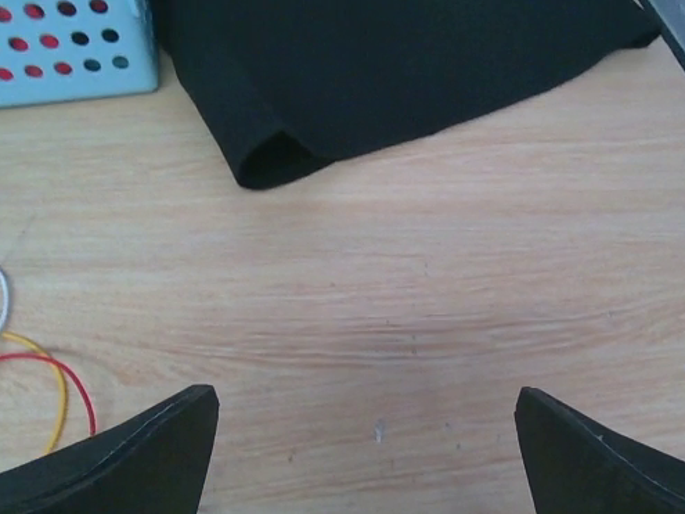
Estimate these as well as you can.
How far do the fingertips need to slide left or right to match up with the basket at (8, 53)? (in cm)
18.4 cm left.
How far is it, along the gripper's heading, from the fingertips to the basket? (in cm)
About 20.3 cm.
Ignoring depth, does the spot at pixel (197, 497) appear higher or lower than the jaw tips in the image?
Lower.
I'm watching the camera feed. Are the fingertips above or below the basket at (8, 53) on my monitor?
Below.
